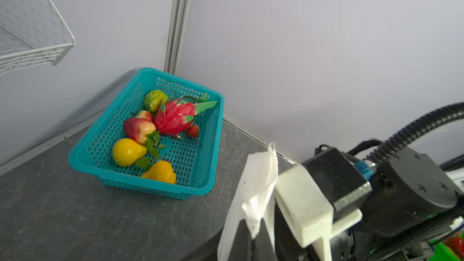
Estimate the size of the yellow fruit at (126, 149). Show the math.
True size ≈ 5.8 cm
Edges: (119, 140), (135, 161)
Size in the image = √((135 - 119)² + (161 - 140)²) = 26 px
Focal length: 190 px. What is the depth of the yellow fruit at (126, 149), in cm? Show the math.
Depth = focal length × true size / size in the image = 190 × 5.8 / 26 = 42.4 cm
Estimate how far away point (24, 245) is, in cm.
31.0
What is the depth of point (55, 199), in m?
0.364
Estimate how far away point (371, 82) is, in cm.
57.2
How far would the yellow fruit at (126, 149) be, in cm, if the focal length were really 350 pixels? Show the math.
Depth = focal length × true size / size in the image = 350 × 5.8 / 26 = 78.1 cm
